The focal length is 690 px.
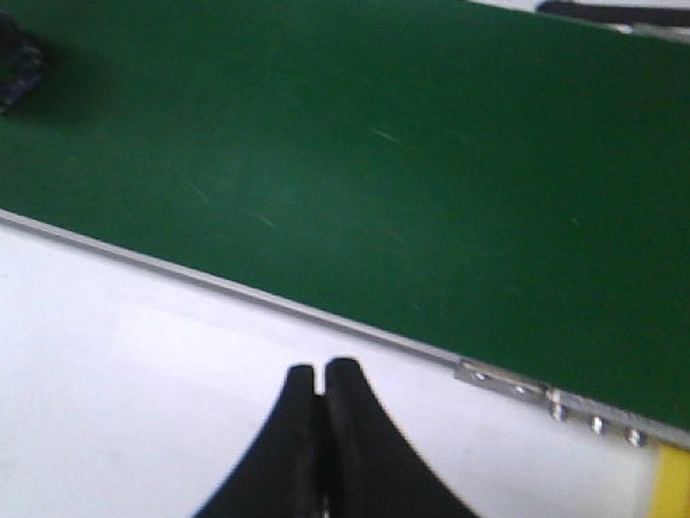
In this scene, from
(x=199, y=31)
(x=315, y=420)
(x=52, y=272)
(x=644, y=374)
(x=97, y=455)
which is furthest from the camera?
(x=52, y=272)

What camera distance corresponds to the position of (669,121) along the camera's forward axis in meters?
0.283

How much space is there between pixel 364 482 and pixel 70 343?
1.034ft

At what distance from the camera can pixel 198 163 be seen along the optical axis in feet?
0.978

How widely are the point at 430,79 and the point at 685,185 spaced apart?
4.31 inches

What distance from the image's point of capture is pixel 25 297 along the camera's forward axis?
36.5 centimetres

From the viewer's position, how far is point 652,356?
265 mm

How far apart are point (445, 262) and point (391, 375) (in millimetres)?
85

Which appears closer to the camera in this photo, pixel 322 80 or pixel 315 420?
pixel 315 420

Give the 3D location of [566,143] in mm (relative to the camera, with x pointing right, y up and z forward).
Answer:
(90, 47, 285)

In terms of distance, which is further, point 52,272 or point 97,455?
point 52,272

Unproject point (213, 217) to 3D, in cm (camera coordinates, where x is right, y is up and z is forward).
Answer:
(-5.6, 1.8, 29.2)

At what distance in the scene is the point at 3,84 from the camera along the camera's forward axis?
296 millimetres

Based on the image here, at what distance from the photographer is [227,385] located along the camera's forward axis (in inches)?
13.66

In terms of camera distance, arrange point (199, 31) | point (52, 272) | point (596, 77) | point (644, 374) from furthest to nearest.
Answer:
1. point (52, 272)
2. point (199, 31)
3. point (596, 77)
4. point (644, 374)

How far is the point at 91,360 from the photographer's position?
355 millimetres

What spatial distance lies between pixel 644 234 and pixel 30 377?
299mm

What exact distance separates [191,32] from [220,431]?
0.629 ft

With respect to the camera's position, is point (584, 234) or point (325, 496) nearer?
point (325, 496)

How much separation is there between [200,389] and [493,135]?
0.616 feet

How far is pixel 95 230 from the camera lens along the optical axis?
0.295 meters

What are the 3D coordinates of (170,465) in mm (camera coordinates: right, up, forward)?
(-86, -101, 341)

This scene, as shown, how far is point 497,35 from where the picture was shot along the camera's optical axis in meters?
0.297
